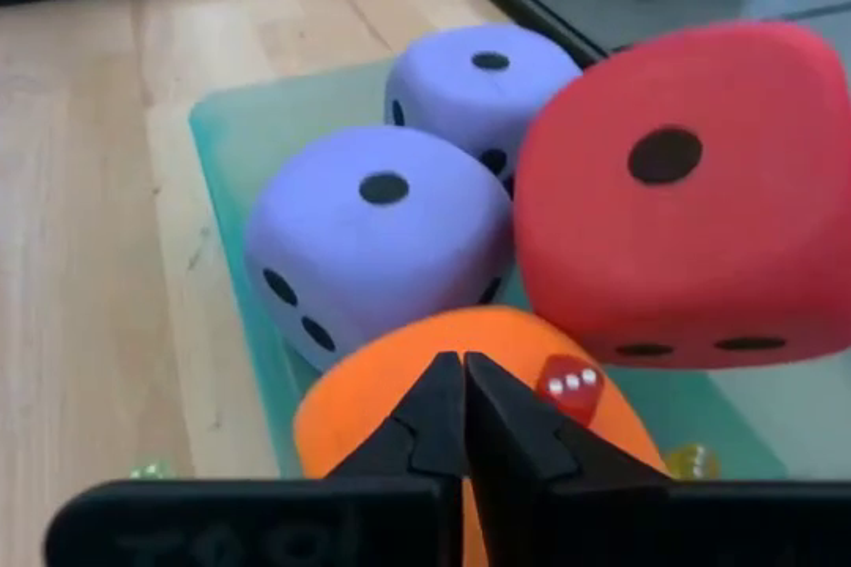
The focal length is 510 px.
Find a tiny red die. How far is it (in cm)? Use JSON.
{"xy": [572, 391], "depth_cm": 11.8}
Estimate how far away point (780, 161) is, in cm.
11.4
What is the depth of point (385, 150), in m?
0.192
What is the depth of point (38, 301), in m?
0.247
